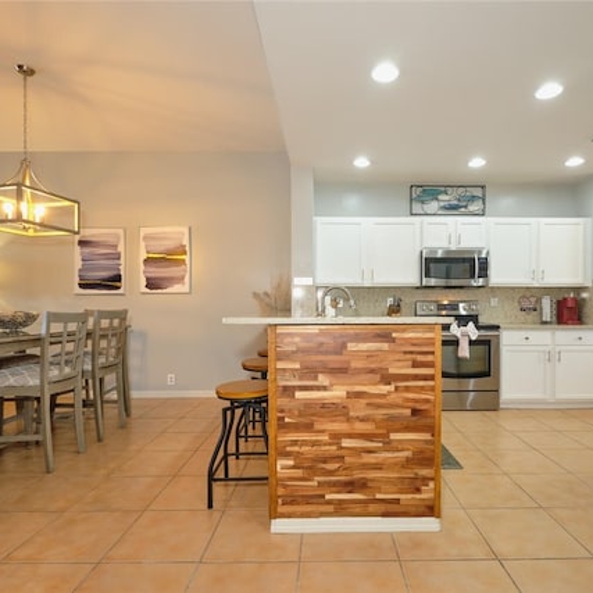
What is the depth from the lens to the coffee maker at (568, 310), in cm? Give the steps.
Opposite edges: (569, 296), (569, 325)
Real size across the view ≈ 33.4 cm
Size in the image = 325 - 296 = 29 px
Focal length ≈ 410 px
Depth = focal length * real size / size in the image = 410 * 33.4 / 29 = 472.2 cm
